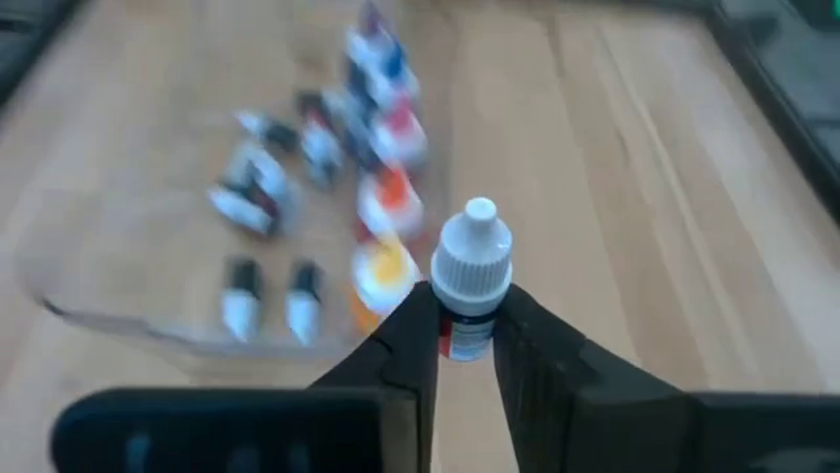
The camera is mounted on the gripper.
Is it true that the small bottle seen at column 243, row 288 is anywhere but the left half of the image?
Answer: No.
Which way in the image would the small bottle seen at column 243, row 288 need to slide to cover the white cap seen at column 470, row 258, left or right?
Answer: Right.
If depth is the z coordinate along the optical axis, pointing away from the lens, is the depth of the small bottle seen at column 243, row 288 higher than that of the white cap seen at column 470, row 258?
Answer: Yes.
